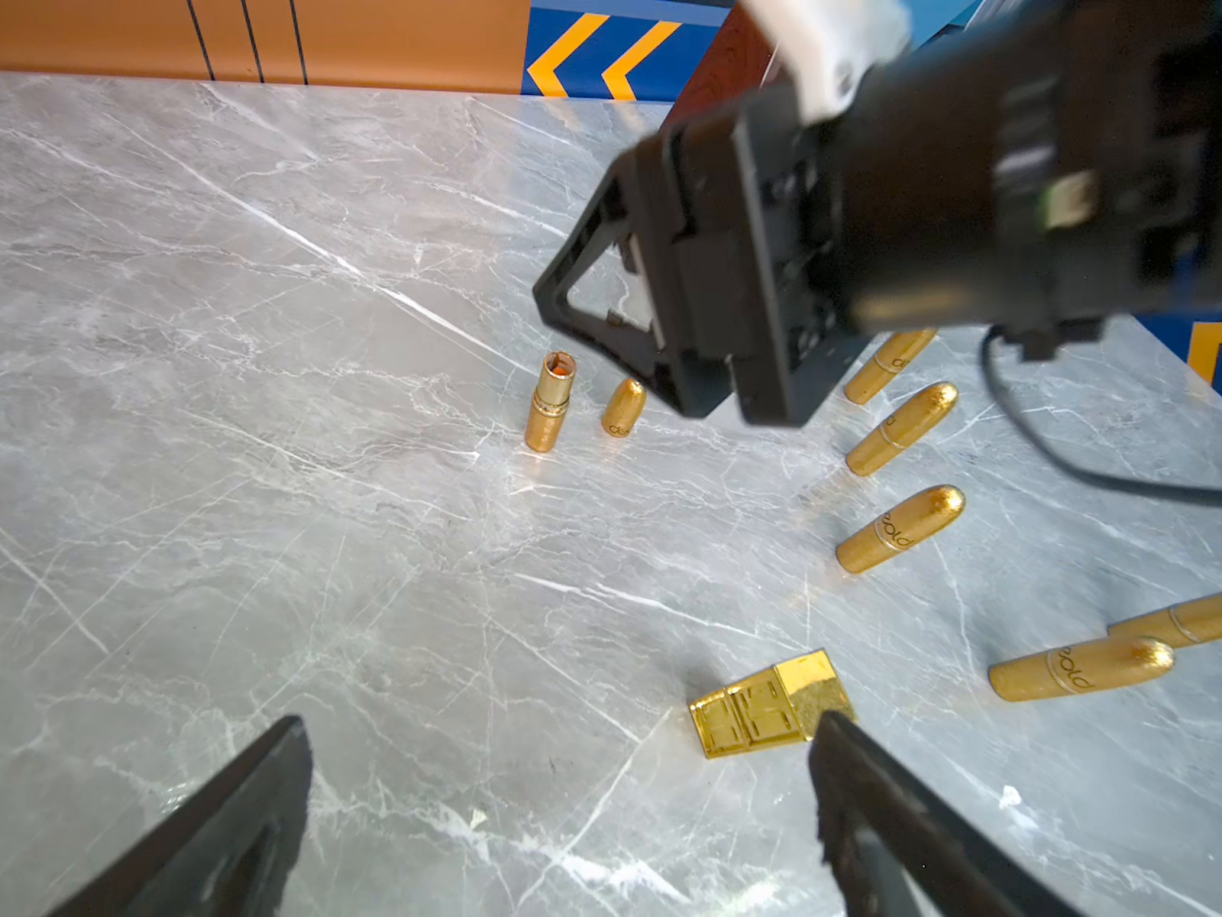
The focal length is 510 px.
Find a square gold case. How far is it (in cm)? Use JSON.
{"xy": [767, 708], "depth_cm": 18.2}
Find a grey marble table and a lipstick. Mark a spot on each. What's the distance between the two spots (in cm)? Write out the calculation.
Grey marble table: pixel (165, 397), depth ≈ 25.9 cm
Lipstick: pixel (550, 402), depth ≈ 25.4 cm
Offset in the image plane ≈ 19.4 cm
Depth offset = 25.9 - 25.4 = 0.5 cm
Distance = √(offset in the image plane² + depth offset²) = √(19.4² + 0.5²) = 19.4 cm
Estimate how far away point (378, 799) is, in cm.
19.4
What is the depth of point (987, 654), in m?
0.280
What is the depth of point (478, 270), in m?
0.353
